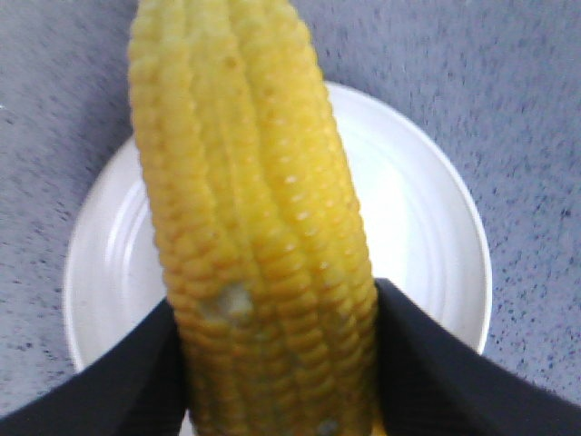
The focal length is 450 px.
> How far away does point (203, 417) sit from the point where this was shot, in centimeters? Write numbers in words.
Ten centimetres
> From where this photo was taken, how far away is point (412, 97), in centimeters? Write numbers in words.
Twenty-five centimetres
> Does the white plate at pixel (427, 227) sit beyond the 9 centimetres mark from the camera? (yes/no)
Yes
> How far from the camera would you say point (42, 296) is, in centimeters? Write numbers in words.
Twenty-three centimetres
